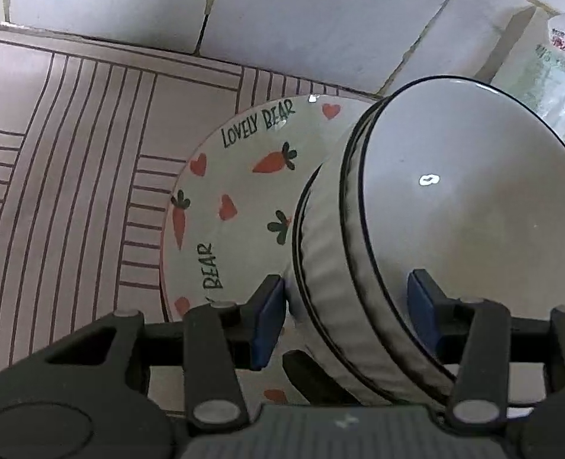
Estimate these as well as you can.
1. In this picture, how far from the camera is the pink counter mat at (13, 170)?
0.216 m
2. Find the real distance, not the image one, between the plate at (231, 182) and the white bag at (558, 76).
0.236 m
3. Is the white bag at (558, 76) in excess of 0.5 m from the lens? Write 1 for yes and 0 for no.
0
4. Judging from the image, how far is the pink counter mat at (13, 170) from the surface at (532, 219)?
0.262 m
5. Range to the surface at (532, 219)?
0.165 m
6. Has the surface at (15, 202) got more than 0.49 m of space between it and the camera? Write 1 for yes and 0 for no.
0
7. Quick one: the surface at (549, 230) or the plate at (231, 182), which is farther out from the camera?
the plate at (231, 182)
